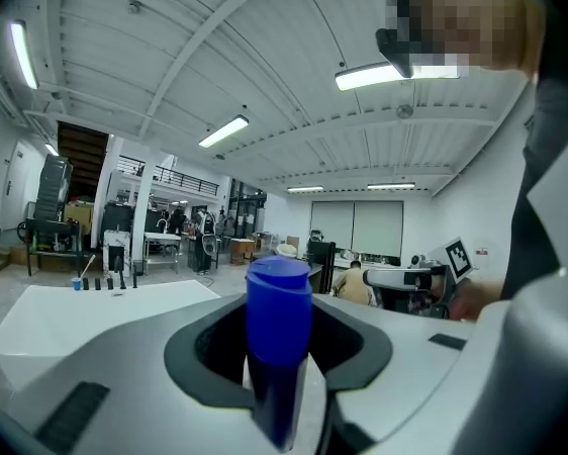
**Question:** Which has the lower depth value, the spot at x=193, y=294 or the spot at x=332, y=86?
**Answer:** the spot at x=193, y=294

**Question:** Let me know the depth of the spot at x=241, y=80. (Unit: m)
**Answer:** 1.33 m

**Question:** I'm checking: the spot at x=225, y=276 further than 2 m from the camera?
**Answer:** yes

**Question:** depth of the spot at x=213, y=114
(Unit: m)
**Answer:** 1.95 m

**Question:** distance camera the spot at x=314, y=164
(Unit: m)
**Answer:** 3.58 m

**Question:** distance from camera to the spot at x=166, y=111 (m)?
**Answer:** 1.72 m

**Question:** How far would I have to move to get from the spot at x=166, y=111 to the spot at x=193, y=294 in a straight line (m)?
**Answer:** 2.82 m

